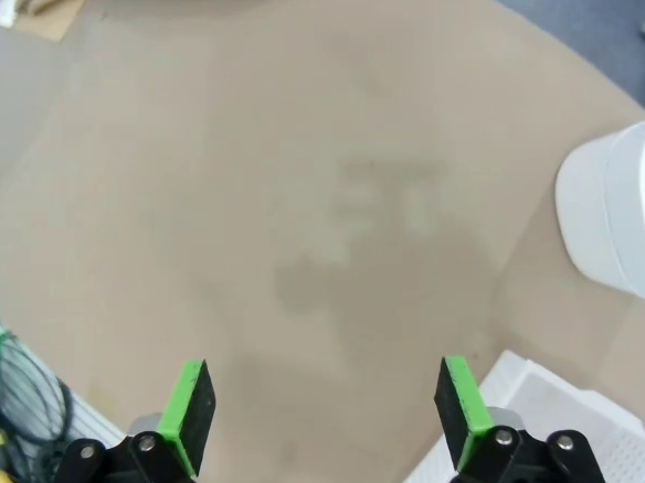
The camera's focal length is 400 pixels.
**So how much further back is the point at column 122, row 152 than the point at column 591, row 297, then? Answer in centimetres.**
5.1

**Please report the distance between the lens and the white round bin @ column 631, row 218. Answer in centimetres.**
20.1

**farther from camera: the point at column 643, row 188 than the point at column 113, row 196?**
no

